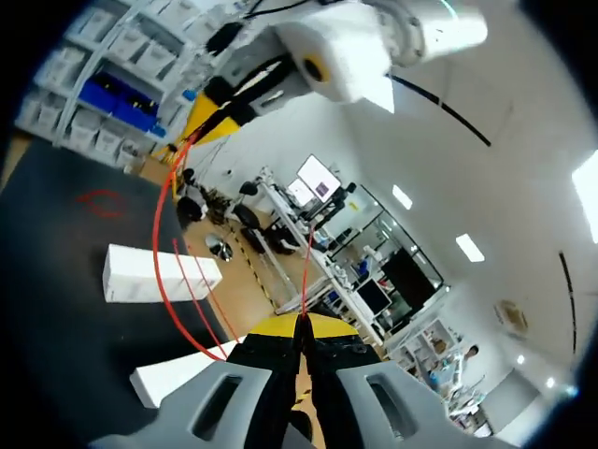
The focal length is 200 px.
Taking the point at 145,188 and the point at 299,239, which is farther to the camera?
the point at 299,239

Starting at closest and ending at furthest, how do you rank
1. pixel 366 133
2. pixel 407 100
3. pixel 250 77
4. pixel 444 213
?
1. pixel 250 77
2. pixel 407 100
3. pixel 444 213
4. pixel 366 133

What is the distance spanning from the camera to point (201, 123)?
14.2 cm

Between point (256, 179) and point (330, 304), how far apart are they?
213.9cm

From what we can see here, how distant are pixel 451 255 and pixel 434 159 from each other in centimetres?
272.3

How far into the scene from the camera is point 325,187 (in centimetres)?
246.0

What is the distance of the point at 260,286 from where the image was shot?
2142 millimetres

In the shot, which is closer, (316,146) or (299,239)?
(299,239)

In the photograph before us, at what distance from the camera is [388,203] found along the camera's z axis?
548.8 cm

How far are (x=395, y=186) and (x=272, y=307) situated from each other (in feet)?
12.471

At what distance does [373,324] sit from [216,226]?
2.100 metres

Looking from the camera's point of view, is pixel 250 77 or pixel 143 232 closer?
pixel 250 77

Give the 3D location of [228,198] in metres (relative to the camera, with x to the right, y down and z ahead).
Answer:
(-1.236, -0.490, 3.040)

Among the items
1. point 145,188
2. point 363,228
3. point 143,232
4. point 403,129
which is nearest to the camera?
point 143,232

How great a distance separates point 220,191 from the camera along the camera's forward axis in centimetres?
295.2

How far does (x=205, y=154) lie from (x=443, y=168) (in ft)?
10.404

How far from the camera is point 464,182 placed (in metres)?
1.773

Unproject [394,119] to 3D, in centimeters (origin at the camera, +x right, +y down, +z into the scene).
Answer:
(124.5, -150.0, 219.6)

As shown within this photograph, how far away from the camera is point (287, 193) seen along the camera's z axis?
251.1 cm

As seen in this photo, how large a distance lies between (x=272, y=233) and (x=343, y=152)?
2.604m

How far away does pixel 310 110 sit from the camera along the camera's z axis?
9.229 ft

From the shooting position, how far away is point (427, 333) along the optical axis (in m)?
3.244

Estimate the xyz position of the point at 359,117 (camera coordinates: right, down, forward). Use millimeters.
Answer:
(1003, -2019, 3074)
